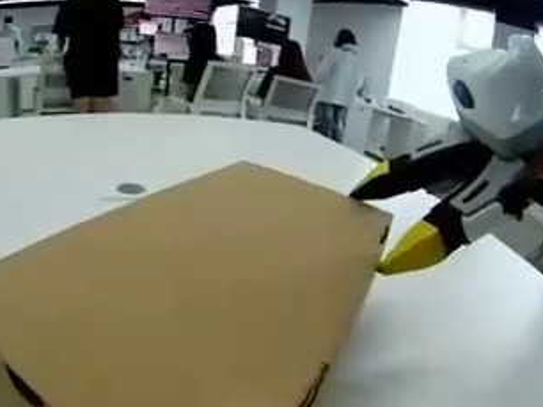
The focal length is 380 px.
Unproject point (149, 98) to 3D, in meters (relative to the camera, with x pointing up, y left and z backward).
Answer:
(0.916, 0.975, -2.989)

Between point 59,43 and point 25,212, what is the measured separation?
2645 mm

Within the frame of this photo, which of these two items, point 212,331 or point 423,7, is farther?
point 423,7

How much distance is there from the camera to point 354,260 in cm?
22.2

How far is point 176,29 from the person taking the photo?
334.1cm

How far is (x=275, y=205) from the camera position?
272 millimetres

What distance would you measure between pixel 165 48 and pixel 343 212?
11.372ft

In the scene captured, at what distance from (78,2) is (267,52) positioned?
2223mm

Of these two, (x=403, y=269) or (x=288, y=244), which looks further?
(x=403, y=269)

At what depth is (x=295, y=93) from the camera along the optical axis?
10.273 feet

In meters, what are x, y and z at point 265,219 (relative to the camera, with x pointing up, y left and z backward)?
(-0.010, 0.004, -0.246)

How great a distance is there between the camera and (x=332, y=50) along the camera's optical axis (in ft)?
11.235

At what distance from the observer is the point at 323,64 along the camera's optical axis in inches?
137.92

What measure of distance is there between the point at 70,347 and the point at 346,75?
368.7 cm

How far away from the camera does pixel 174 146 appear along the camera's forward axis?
72.2 centimetres

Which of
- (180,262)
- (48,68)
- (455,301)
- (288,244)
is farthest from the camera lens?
(48,68)

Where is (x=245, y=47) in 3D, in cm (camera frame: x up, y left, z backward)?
(172.2, 19.6, -389.1)

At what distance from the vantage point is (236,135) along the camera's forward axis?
90.7cm

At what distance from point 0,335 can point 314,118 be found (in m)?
3.766

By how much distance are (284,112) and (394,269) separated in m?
3.064

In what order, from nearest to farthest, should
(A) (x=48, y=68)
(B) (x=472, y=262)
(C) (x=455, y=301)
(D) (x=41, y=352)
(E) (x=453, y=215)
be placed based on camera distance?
(D) (x=41, y=352), (E) (x=453, y=215), (C) (x=455, y=301), (B) (x=472, y=262), (A) (x=48, y=68)

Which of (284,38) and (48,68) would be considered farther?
(284,38)

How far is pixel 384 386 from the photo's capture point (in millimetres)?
253
